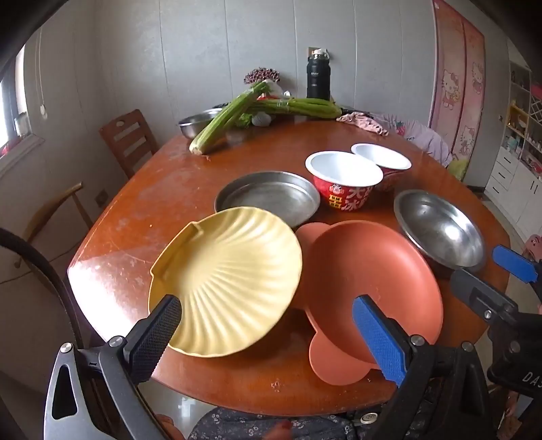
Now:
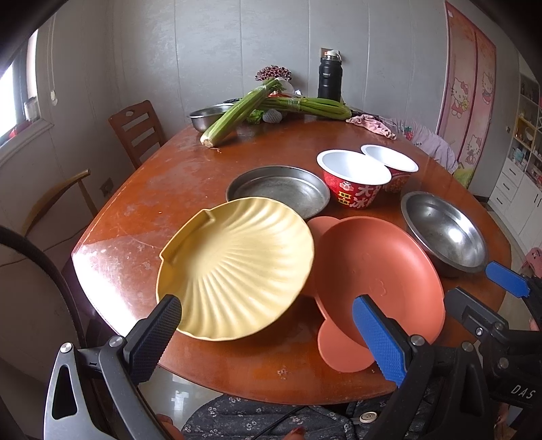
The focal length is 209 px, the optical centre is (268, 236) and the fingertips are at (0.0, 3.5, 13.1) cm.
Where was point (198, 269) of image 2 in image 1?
[189, 283]
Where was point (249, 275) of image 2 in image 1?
[239, 288]
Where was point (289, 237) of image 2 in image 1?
[277, 248]
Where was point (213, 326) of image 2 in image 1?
[205, 342]
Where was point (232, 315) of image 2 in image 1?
[223, 330]
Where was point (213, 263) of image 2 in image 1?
[203, 277]
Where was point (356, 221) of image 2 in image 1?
[347, 226]
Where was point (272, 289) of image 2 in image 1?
[262, 303]
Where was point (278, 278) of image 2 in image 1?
[267, 290]
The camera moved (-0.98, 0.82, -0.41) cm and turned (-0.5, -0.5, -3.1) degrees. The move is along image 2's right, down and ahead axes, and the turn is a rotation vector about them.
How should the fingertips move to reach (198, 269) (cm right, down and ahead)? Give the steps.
Same point in image 1: (189, 283)
Lens distortion: small
With the camera's turn undone = (189, 283) rotated by (0.5, 0.5, 3.1) degrees = (189, 277)
Shift in x = 189 - 198 = -9 px, too small to triangulate
Depth by eye ≈ 19.9 cm
Right of the camera ≈ -7.1 cm
Down from the camera ≈ 3.2 cm
From the fingertips = (right, down, depth) - fingertips = (-7.1, 3.2, 19.9) - (0.0, 3.5, 13.1) = (-7.1, -0.3, 6.8) cm
Between the fingers? no
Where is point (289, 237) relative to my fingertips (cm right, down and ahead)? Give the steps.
Same point in image 1: (277, 248)
Lens distortion: small
With the camera's turn undone = (277, 248) rotated by (0.5, 0.5, 3.1) degrees = (278, 247)
Shift in x = 278 - 289 = -11 px
Pixels from centre = 278 - 268 = 10 px
Depth = (focal length · move right - pixels from centre · move ahead) / shift = (209 · (-0.98) - 10 · (-0.41)) / (-11) = (-204.82 - (-4.1)) / (-11) = -200.72 / (-11) = 18.2 cm
Right of the camera = (x - centre x) · depth / focal length = (289 - 268) · 18.2 / 209 = 1.8 cm
Down from the camera = (y - centre y) · depth / focal length = (237 - 236) · 18.2 / 209 = 0.1 cm
From the fingertips = (right, down, depth) - fingertips = (1.8, 0.1, 18.2) - (0.0, 3.5, 13.1) = (1.8, -3.4, 5.1) cm
Between the fingers? no
